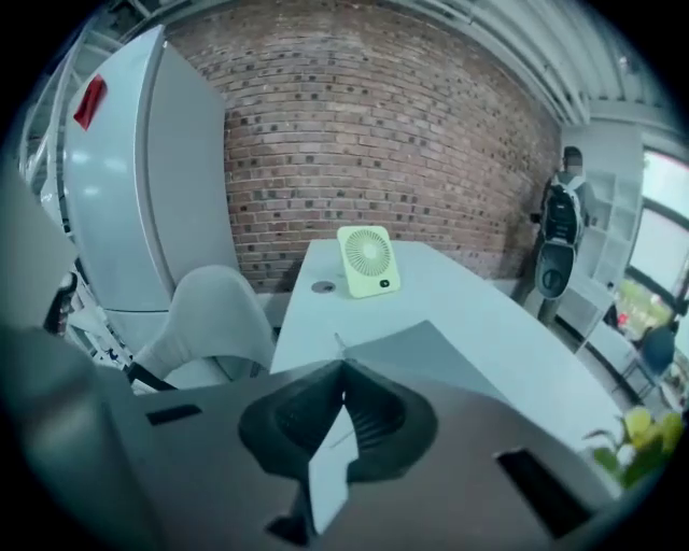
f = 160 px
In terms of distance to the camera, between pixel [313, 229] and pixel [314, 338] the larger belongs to pixel [313, 229].
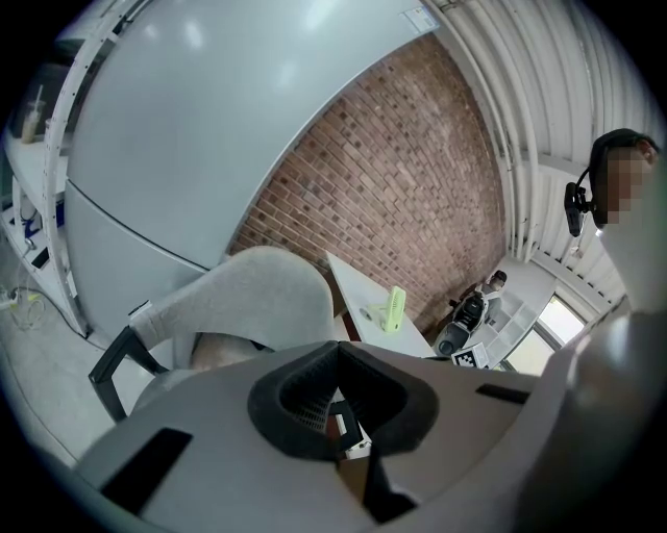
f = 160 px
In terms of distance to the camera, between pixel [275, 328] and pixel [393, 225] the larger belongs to pixel [393, 225].
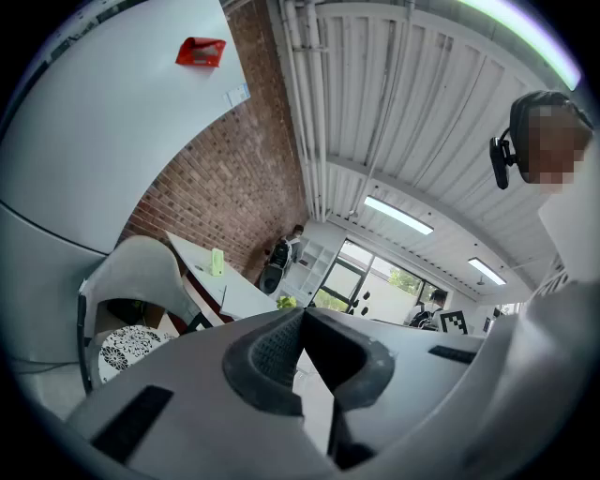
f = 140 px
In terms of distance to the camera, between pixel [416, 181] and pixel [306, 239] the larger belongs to pixel [306, 239].
